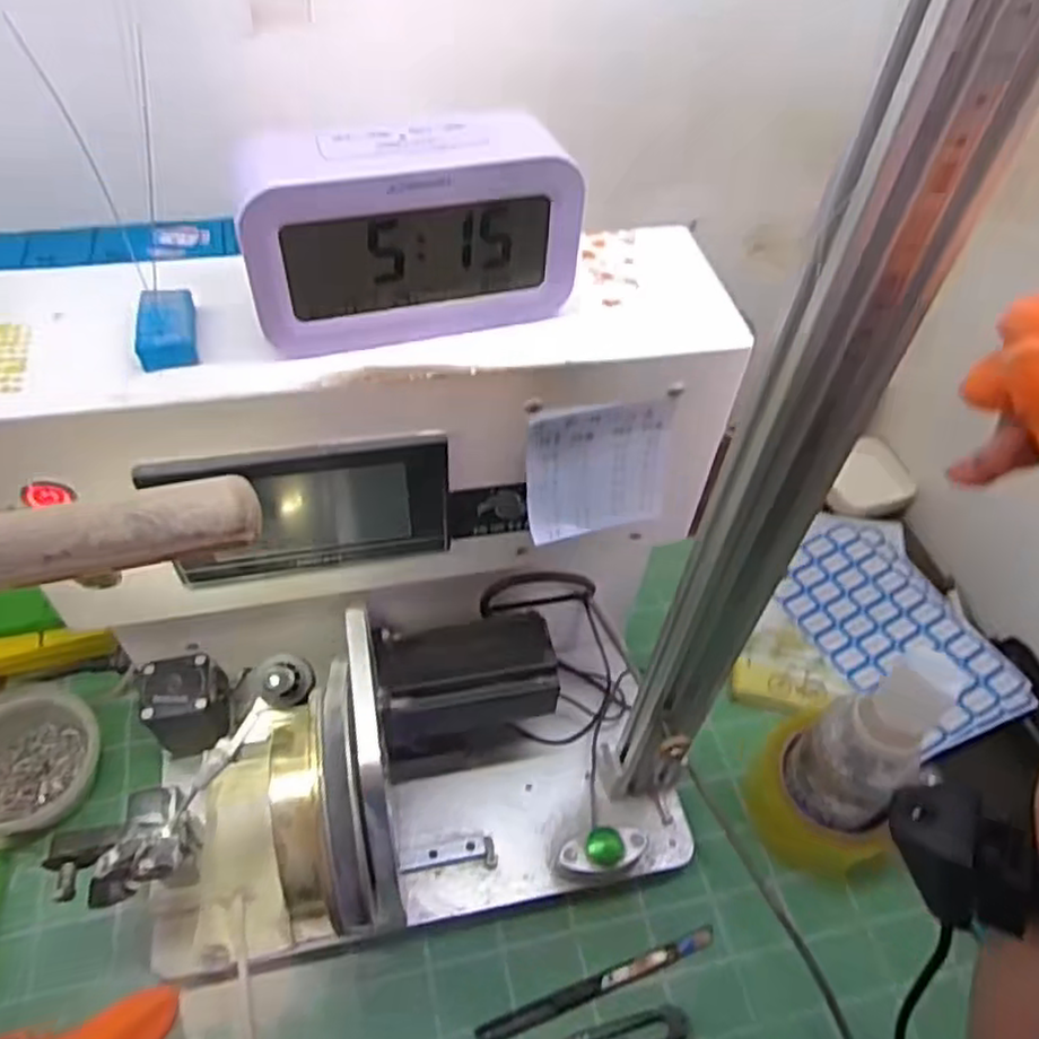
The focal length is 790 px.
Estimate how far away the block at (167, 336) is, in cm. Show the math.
Opposite edges: (165, 289), (165, 370)
Actual size ≈ 3.4 cm
Apparent size = 370 − 289 = 81 px
Distance = focal length × actual size / apparent size = 790 × 3.4 / 81 = 33.2 cm
